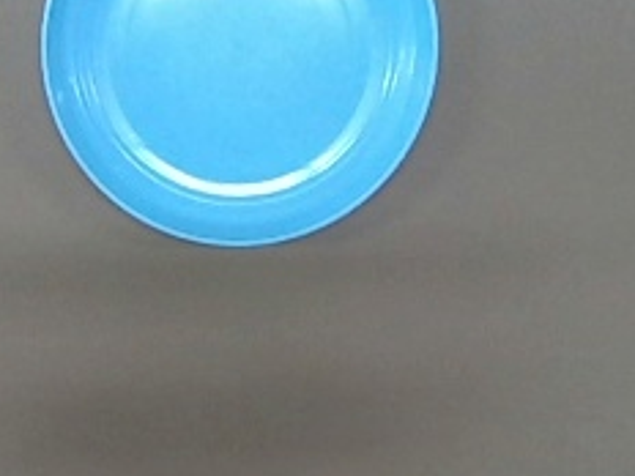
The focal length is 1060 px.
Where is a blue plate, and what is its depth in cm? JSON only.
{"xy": [239, 31], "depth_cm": 54.4}
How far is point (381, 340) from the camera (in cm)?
58.1
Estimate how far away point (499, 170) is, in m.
0.56
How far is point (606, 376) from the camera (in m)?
0.58
